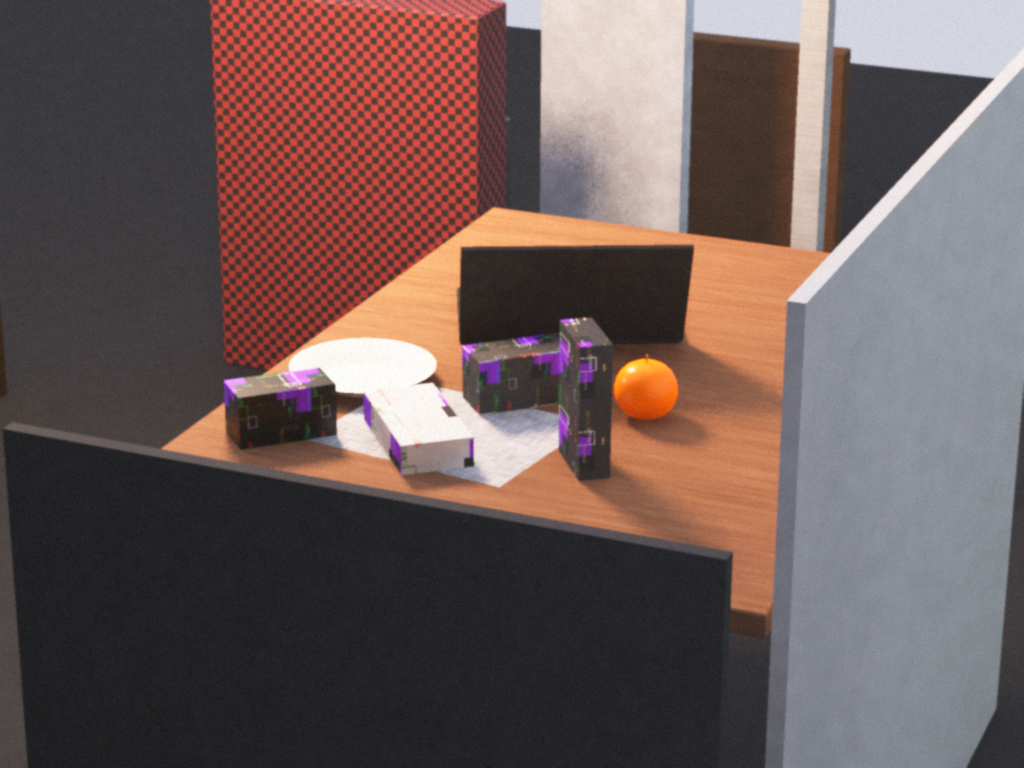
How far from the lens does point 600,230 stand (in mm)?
3962

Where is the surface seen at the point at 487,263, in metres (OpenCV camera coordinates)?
(-0.032, -0.157, 3.377)

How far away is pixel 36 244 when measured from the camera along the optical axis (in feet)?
19.931

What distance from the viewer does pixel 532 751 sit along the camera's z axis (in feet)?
8.960

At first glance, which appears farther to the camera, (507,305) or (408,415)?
(507,305)

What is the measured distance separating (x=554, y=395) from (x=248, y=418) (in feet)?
1.322

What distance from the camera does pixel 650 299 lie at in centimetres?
344.5

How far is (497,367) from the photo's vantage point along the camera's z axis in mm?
3263

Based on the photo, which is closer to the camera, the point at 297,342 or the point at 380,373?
the point at 380,373

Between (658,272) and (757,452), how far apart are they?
340 mm

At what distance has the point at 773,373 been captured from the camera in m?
3.418

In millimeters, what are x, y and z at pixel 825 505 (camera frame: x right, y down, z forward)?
(340, 132, 2819)

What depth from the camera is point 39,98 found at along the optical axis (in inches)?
284.92

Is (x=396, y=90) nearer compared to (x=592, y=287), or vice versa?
(x=592, y=287)

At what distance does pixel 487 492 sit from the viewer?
10.044 feet

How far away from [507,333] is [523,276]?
0.391 ft

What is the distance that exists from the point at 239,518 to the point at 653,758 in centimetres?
50.9
